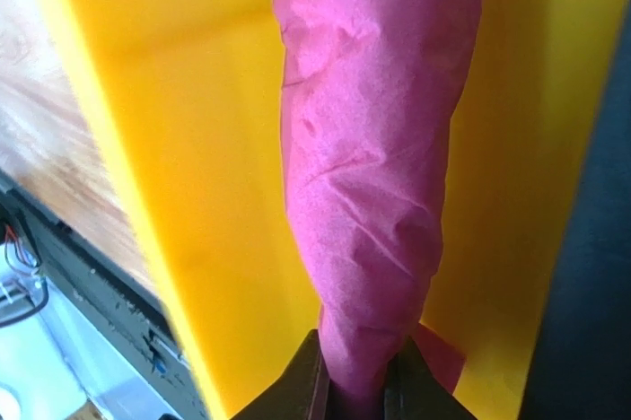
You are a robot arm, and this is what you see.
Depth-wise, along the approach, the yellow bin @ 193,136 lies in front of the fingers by 9 mm.
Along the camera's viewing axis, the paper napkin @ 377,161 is 85 mm out.
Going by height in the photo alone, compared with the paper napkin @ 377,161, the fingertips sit lower.
